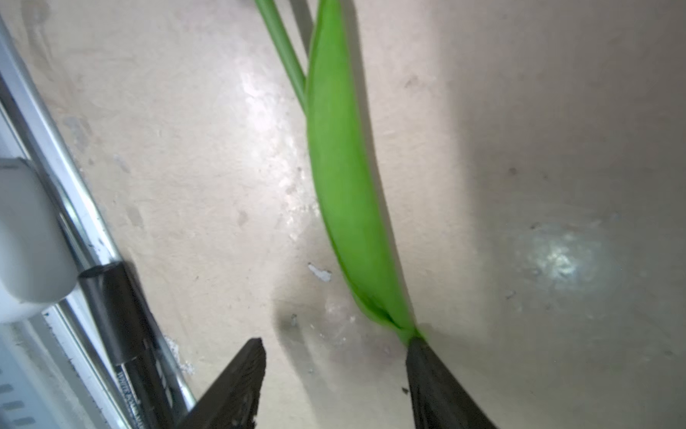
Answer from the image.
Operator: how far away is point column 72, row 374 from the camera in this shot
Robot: It's 13.2 centimeters away.
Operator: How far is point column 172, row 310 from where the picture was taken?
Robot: About 11.1 centimeters from the camera.
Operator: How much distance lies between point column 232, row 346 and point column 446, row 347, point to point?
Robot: It's about 8.8 centimeters.
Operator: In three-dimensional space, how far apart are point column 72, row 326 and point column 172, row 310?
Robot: Close to 6.3 centimeters.
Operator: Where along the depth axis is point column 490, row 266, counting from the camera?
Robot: 8.8 centimeters.
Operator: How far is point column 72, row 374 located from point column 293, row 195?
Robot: roughly 15.5 centimeters
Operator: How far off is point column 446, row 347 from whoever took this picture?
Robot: Somewhere near 9.9 centimeters.
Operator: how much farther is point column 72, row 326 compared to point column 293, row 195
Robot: About 3.4 centimeters.
